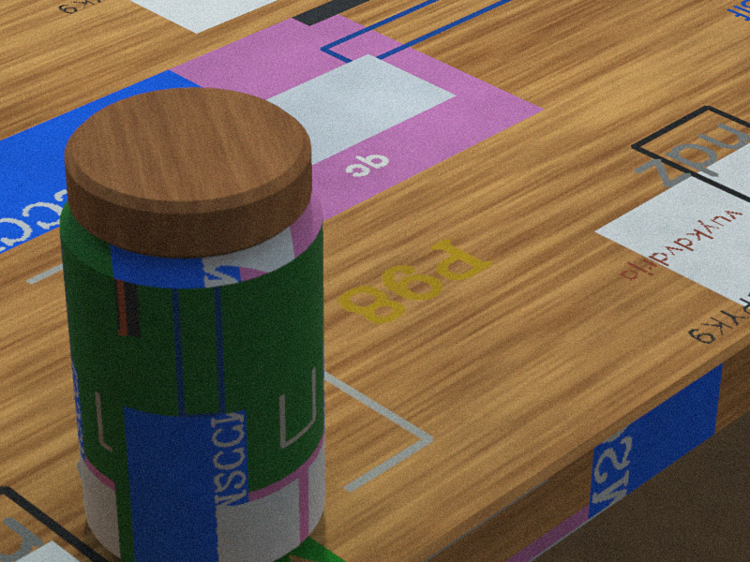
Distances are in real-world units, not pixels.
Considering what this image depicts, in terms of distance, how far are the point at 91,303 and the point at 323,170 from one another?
21.9 centimetres

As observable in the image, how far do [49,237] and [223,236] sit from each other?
0.662 ft

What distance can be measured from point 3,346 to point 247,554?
0.129m

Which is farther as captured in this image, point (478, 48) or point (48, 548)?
point (478, 48)

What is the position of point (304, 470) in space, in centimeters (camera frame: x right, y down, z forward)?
(-1.7, 4.6, 51.5)

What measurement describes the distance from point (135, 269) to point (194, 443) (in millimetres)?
47

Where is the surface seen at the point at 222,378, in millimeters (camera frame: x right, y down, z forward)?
(-35, 22, 483)

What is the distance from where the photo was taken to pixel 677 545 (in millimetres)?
1537

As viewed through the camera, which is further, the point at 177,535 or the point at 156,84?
the point at 156,84

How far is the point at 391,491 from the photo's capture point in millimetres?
552

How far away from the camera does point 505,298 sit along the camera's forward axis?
2.061 feet

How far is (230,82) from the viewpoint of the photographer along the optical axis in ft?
2.430

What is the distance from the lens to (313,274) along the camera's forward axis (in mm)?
489

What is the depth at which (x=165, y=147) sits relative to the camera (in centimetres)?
48.0

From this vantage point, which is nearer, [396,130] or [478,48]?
[396,130]

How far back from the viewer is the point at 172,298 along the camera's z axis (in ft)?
1.539

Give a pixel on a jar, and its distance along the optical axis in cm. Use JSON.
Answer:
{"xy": [196, 326], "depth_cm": 47.3}

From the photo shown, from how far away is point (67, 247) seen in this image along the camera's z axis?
1.582 feet
